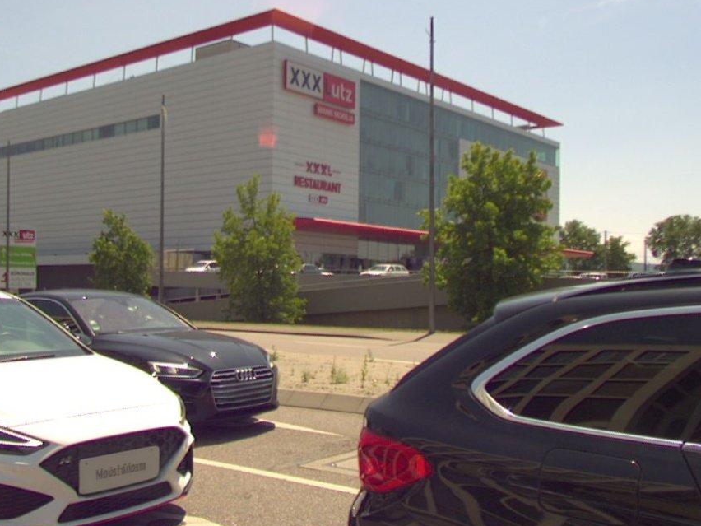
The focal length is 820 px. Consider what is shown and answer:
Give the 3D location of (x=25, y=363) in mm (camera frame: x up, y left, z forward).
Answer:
(-599, 1988, 4816)

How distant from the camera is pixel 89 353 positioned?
5698 millimetres

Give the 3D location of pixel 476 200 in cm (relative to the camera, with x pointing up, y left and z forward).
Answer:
(252, -510, 3513)

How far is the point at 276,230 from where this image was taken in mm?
42825

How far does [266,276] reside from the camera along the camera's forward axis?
4231cm

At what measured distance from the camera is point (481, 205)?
35.8m

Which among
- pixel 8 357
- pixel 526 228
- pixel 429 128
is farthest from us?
pixel 526 228

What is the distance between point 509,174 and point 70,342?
31173 mm

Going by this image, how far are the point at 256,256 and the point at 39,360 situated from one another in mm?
36568

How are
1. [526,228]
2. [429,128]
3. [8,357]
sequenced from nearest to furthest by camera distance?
1. [8,357]
2. [429,128]
3. [526,228]

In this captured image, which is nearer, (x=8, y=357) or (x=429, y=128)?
(x=8, y=357)

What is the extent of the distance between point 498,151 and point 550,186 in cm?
254

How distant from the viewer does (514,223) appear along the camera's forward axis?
116 feet

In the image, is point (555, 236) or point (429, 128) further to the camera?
point (555, 236)

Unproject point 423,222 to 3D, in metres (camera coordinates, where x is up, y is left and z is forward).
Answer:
(1.69, -3.03, 36.21)

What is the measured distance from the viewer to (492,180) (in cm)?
3630

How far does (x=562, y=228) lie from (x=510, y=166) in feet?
10.8

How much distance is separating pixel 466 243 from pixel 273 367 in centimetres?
2827

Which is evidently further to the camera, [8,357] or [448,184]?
[448,184]

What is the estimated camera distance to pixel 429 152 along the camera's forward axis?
3134 centimetres

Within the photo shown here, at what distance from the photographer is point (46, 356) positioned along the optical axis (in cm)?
516

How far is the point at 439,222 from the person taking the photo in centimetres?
3664

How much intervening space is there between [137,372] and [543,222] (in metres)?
30.5
